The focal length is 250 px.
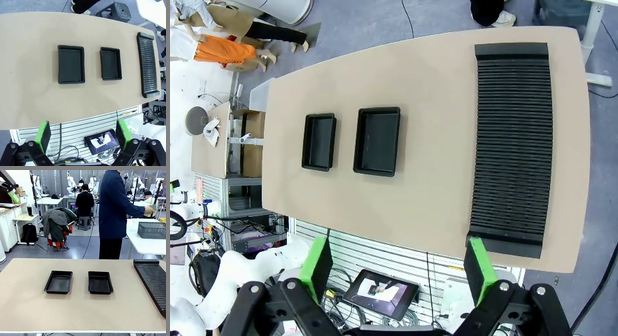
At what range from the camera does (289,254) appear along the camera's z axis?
0.985m

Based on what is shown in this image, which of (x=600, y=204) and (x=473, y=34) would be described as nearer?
(x=473, y=34)

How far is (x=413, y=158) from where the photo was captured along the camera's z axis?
664 millimetres

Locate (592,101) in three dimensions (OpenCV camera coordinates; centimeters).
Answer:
(112.1, -41.9, 105.3)

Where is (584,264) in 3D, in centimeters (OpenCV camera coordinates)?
(110.7, 51.7, 108.7)

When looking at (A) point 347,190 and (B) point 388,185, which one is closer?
(B) point 388,185

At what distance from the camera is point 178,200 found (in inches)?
75.68

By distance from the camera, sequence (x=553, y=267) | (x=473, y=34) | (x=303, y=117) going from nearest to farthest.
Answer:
(x=553, y=267) → (x=473, y=34) → (x=303, y=117)

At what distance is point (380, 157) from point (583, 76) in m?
0.585

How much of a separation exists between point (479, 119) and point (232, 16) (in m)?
2.271

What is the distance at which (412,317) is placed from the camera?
81.6 centimetres

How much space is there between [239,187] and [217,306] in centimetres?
196.8

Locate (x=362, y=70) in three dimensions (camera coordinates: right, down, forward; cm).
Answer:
(-10.0, -33.7, 74.8)

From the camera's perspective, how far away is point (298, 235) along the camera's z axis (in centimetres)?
113.4

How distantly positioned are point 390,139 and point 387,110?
0.081 m

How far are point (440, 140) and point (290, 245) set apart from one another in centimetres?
82.4

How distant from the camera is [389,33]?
169.6cm

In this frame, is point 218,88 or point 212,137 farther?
point 218,88

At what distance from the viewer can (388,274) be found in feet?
2.856

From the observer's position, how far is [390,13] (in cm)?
168.9

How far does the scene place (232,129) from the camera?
2.190m

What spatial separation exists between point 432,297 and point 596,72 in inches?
56.91

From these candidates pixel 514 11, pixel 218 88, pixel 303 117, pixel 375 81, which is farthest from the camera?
pixel 218 88
